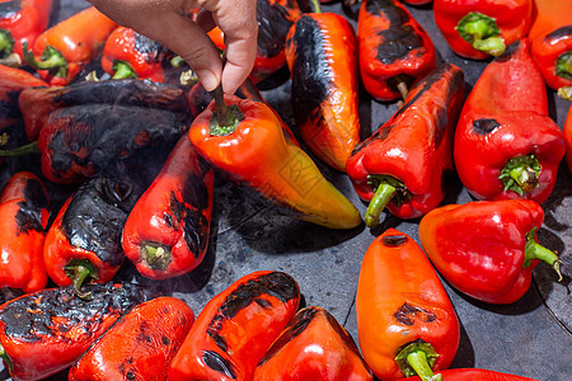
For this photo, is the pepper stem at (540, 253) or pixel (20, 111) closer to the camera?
pepper stem at (540, 253)
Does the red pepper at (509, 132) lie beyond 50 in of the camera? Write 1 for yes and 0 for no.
0
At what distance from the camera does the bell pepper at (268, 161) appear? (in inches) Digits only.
20.4
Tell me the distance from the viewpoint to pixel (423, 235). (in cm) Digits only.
52.3
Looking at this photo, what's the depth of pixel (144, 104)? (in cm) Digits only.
56.7
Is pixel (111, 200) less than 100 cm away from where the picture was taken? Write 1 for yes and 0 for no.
1
